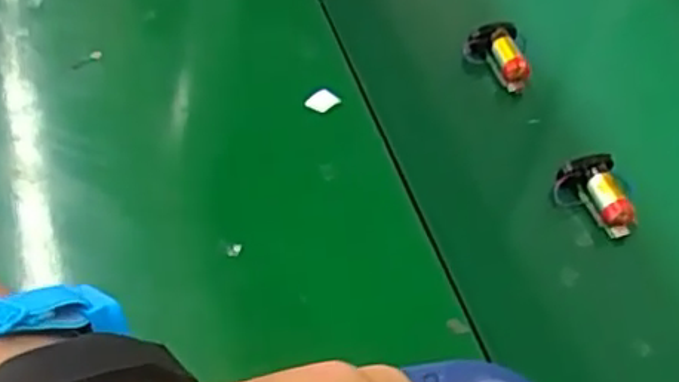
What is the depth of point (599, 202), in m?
0.47
